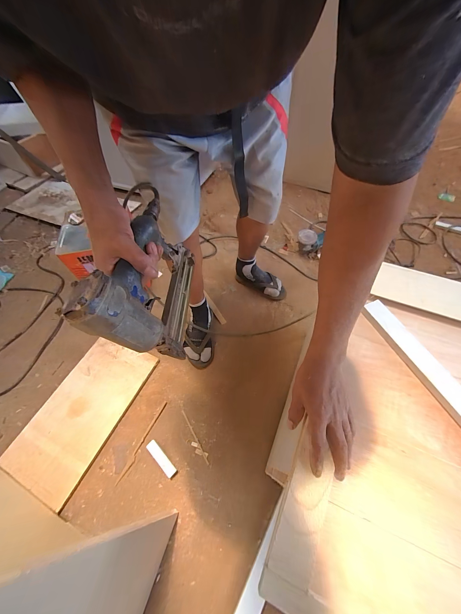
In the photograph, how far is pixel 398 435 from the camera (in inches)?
14.29

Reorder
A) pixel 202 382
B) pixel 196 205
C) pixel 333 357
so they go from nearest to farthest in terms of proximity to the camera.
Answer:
pixel 333 357, pixel 196 205, pixel 202 382

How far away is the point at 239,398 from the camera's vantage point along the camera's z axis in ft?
2.542

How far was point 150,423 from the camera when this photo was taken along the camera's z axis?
0.720m

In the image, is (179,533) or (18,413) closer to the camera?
(179,533)

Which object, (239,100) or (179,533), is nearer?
(239,100)

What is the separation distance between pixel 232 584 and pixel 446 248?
57.24 inches

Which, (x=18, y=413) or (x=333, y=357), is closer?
(x=333, y=357)

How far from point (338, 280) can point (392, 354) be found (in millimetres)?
254

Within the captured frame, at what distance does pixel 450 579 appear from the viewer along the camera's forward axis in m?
0.282

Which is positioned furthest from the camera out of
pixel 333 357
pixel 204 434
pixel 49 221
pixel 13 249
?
pixel 49 221

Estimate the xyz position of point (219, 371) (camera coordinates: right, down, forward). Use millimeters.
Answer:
(-40, 223, 820)

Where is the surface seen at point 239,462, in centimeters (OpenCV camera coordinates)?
(2.6, 43.8, 66.6)

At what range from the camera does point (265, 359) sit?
84.0 cm

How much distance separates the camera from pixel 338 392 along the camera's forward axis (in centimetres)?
33.0

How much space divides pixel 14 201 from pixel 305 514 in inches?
81.66

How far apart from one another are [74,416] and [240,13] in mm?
913

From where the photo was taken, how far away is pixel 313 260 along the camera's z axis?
43.90 inches

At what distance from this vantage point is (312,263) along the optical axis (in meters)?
1.099

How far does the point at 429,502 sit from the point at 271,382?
493 millimetres

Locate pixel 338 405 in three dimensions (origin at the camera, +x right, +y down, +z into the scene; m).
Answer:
(0.148, 0.135, 0.325)

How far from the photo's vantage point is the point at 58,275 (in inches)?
42.28

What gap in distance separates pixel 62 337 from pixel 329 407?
946mm
